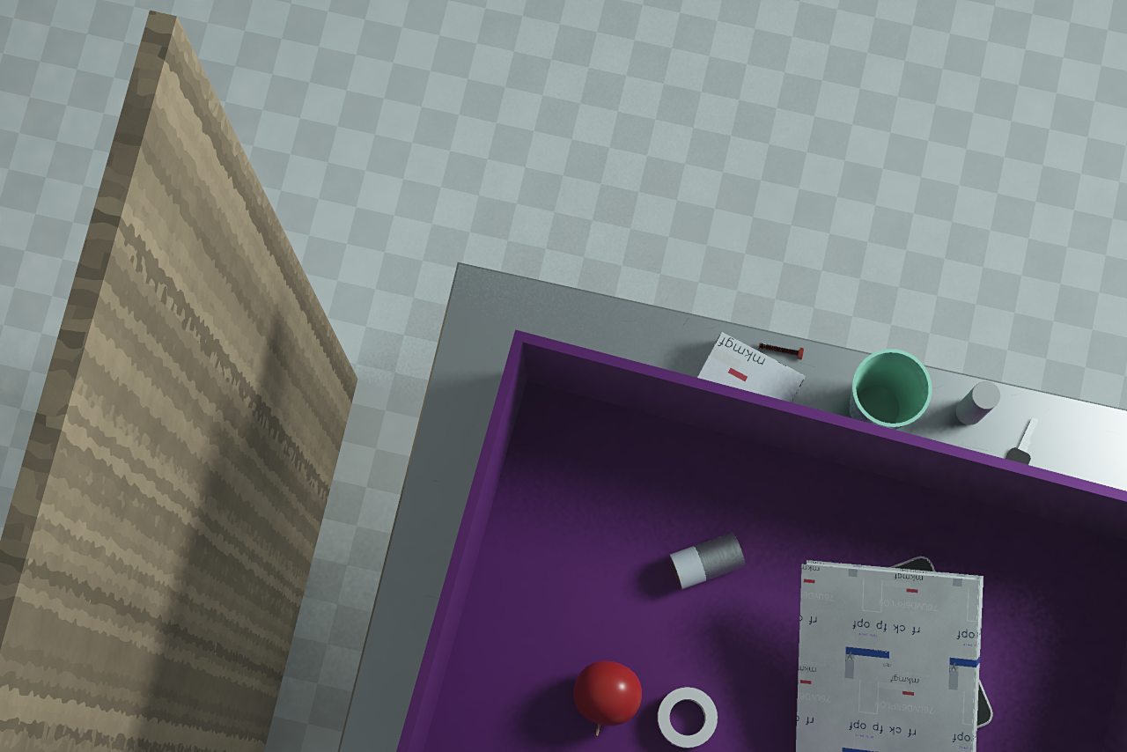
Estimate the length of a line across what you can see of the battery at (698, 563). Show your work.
Real size ≈ 6.3 cm
Opposite edges: (674, 572), (741, 548)
Size in pixels = √((741 − 674)² + (572 − 548)²) = 71 px
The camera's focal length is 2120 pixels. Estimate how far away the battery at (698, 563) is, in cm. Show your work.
Distance from the camera = focal length × real size / size in pixels = 2120 × 6.3 / 71 = 188.1 cm
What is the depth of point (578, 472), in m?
1.936
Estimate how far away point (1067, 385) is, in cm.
277.1
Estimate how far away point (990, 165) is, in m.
2.831
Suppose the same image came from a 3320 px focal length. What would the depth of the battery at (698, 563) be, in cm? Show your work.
Distance from the camera = focal length × real size / size in pixels = 3320 × 6.3 / 71 = 294.6 cm
